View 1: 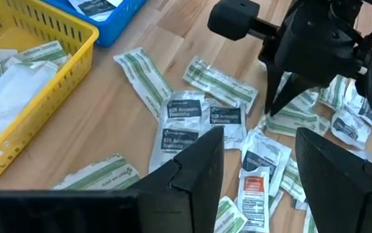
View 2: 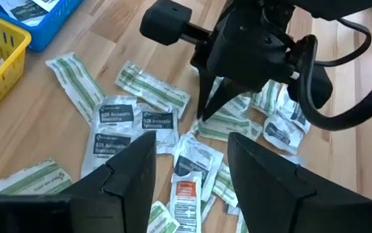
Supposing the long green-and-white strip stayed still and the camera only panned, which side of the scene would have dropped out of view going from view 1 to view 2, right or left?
Left
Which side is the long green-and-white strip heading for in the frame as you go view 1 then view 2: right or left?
Left
